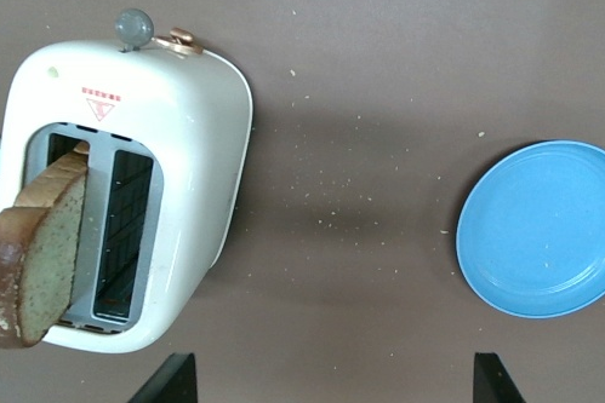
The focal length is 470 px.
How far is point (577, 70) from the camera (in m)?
0.464
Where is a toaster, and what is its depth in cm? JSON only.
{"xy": [159, 107], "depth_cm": 29.7}
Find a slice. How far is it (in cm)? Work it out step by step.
Pixel: (29, 253)
Opposite edges: (16, 346), (40, 175)
Span in pixels = √((40 − 16)² + (346 − 175)²) = 173 px
Actual span ≈ 10.2 cm
Depth = focal length × actual span ÷ span in pixels = 470 × 10.2 ÷ 173 = 27.7 cm
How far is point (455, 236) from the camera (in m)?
0.509
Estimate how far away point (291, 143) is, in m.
0.471
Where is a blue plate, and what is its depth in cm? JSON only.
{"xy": [549, 231], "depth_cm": 50.6}
